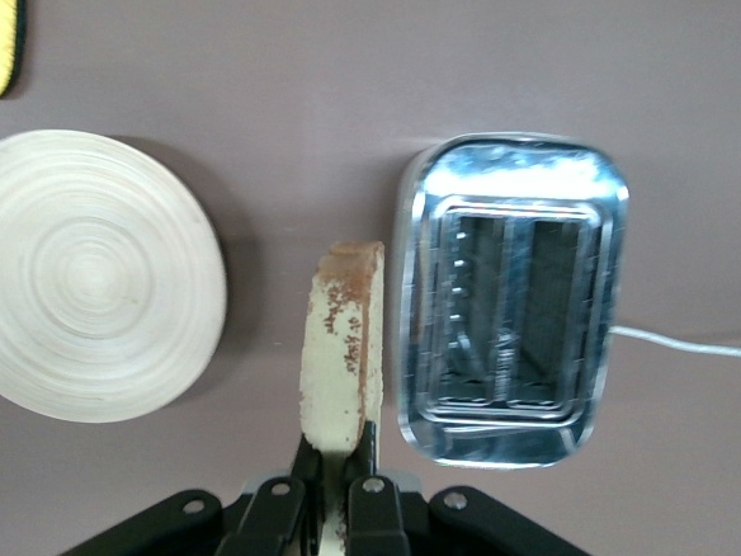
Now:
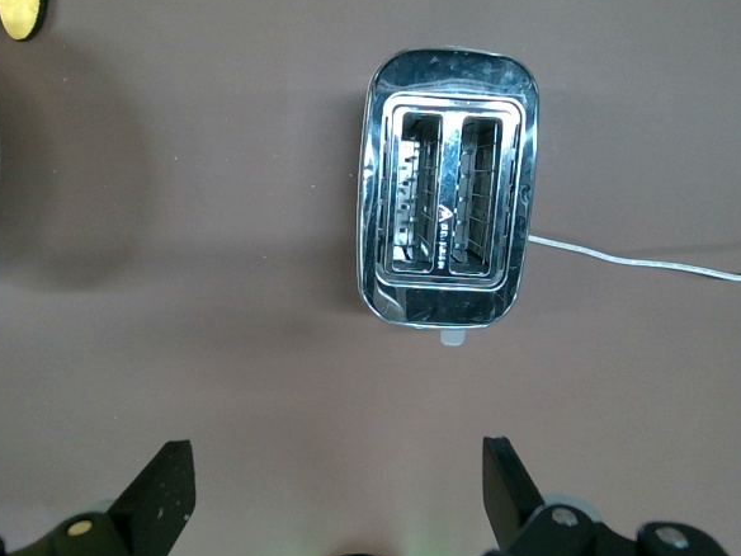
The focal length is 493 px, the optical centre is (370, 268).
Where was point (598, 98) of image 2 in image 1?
[667, 163]
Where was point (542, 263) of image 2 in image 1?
hidden
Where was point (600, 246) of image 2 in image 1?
[665, 331]
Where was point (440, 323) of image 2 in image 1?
[497, 462]
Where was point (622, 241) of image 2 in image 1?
[690, 325]
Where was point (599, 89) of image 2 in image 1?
[669, 153]
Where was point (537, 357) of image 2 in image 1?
[589, 453]
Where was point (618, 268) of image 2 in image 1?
[685, 355]
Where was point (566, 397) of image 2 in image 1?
[622, 497]
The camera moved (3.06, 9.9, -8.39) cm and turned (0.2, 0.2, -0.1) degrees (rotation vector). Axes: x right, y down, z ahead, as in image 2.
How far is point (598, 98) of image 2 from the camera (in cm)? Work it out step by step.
Match in image 1: (667, 163)
Lens distortion: small
With the camera's turn undone = (667, 163) rotated by (-0.2, -0.2, 0.1) degrees = (665, 166)
Disparity in y = 166 - 98 = 68 px
Pixels from centre = 166 - 268 = -102 px
Depth = (focal length * move down - pixels from centre * move ahead) / disparity = (493 * 9.9 - (-102) * (-8.39)) / 68 = (4880.7 - 855.78) / 68 = 4024.92 / 68 = 59.2 cm
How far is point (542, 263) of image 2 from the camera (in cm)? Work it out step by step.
Match in image 1: hidden, so can't triangulate
Depth: about 62.6 cm
